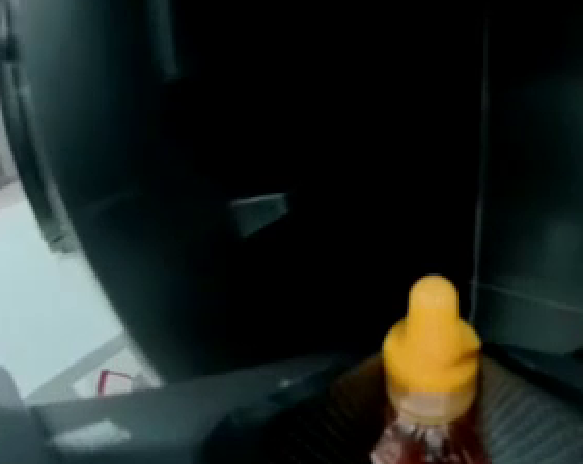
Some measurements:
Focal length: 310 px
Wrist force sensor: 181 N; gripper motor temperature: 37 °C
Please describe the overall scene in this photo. The photo shows a close, somewhat blurry view dominated by very dark surfaces. Near the bottom right is a bottle with a yellow-orange top, beside dark, ribbed surfaces. A pale, bright area is visible along the left side.
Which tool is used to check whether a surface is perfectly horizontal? A spirit level
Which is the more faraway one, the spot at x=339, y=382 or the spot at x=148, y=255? The spot at x=148, y=255
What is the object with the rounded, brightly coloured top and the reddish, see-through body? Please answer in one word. Bottle
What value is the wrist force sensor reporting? 181 N
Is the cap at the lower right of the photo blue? No, the cap at the lower right is yellow-orange.
